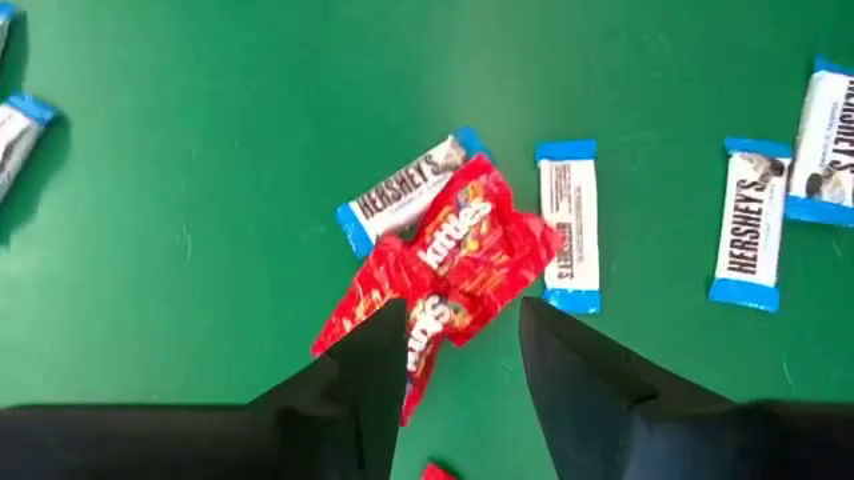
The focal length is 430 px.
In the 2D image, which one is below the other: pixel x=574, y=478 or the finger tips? In the 2D image, pixel x=574, y=478 is below the finger tips.
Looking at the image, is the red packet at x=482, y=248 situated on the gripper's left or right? To grasp the red packet at x=482, y=248, the jaws have to slide right.
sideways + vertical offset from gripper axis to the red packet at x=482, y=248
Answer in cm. The in-plane displacement from the gripper axis to the red packet at x=482, y=248 amounts to 1.8cm right and 2.7cm down.
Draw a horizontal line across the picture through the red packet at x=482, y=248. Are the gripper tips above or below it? The gripper tips appear below the red packet at x=482, y=248 in the picture.
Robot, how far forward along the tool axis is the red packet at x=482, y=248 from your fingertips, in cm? Along the gripper's pointing direction, the red packet at x=482, y=248 lies ahead of the fingertips by 12.3cm.
